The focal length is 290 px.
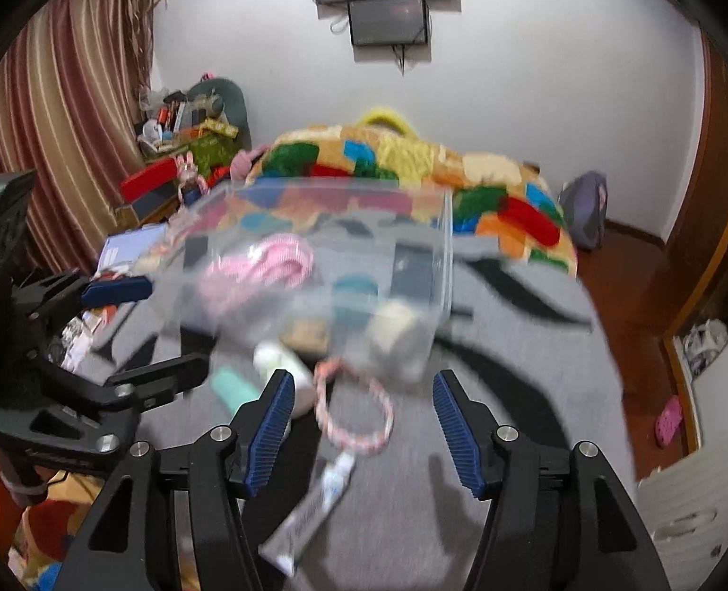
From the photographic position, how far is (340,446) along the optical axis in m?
0.16

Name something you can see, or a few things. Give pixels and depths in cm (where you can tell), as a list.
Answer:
- clear plastic box (320, 256)
- small silver tube (311, 511): 12.5 cm
- colourful patchwork blanket (414, 166): 78.0 cm
- white bottle (282, 364)
- tape roll (395, 329): 16.7 cm
- teal tube (233, 388): 18.2 cm

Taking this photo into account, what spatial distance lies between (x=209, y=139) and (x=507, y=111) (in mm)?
1706

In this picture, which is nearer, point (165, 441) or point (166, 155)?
point (165, 441)

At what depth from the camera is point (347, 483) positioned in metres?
0.15

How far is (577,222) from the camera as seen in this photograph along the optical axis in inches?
49.85

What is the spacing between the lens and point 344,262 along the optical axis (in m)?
0.30

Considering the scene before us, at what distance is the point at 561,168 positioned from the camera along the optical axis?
135.1 centimetres

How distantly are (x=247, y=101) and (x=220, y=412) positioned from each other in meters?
1.96

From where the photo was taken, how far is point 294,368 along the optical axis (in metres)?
0.18

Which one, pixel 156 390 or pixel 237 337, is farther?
pixel 237 337

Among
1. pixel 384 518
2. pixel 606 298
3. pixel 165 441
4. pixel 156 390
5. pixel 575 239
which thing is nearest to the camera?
pixel 156 390

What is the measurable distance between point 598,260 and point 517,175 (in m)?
1.09

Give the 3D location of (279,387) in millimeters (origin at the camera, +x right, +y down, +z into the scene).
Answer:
(-31, 34, 102)

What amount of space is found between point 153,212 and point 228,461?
1.33m

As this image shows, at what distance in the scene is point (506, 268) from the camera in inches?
11.17

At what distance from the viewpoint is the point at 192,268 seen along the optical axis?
0.902 feet

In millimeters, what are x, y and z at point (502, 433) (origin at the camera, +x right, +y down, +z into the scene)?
(40, 40, 71)
